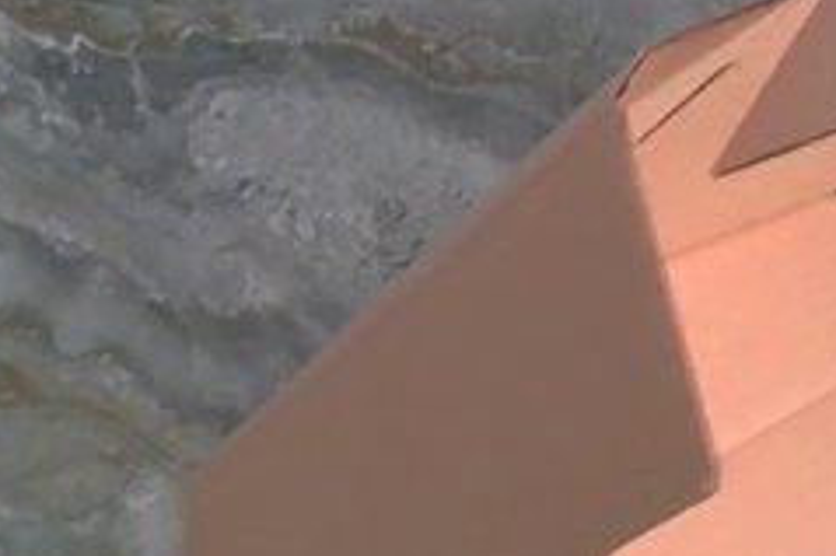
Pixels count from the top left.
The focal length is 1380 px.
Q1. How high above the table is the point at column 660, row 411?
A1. 4 inches

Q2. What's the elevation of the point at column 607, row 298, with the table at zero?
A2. 4 inches

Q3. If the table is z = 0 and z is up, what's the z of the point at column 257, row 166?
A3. 0 inches

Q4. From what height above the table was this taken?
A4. 7 inches

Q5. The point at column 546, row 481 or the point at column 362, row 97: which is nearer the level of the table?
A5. The point at column 362, row 97

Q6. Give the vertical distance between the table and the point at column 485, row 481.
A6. 3 inches

